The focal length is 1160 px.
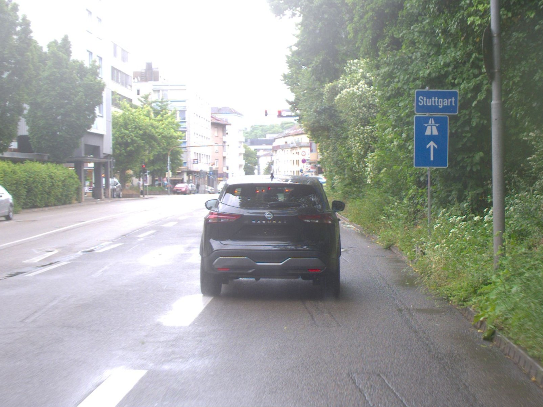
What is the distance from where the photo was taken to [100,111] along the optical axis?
72990 mm

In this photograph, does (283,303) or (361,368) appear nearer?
(361,368)

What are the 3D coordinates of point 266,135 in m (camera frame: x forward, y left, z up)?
(14.12, 0.06, 0.82)

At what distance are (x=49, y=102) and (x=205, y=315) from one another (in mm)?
59794

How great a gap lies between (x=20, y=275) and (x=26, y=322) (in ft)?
19.4

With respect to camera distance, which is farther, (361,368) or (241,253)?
(241,253)

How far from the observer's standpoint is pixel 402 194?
88.5ft

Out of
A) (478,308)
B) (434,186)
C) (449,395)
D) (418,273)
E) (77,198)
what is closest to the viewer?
(449,395)

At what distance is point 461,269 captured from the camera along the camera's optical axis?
49.6 ft

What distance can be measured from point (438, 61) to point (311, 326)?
422 inches

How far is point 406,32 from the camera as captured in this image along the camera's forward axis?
79.1 ft

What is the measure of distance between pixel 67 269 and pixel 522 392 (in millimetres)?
11570

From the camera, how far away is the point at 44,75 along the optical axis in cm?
6054

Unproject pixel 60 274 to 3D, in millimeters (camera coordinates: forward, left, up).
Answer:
(18299, 3328, -1113)

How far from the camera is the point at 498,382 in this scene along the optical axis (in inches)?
353

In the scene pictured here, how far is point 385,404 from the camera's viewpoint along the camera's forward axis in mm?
7995

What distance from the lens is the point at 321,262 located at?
14.0 metres

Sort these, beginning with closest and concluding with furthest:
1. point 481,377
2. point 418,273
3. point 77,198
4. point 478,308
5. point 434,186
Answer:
point 481,377
point 478,308
point 418,273
point 434,186
point 77,198

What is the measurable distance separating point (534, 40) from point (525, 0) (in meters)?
0.47

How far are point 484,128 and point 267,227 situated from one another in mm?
11986

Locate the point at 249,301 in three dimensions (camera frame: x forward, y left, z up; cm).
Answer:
(1422, 27, -119)

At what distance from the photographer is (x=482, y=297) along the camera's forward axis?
43.6ft

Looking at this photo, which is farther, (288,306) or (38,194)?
(38,194)
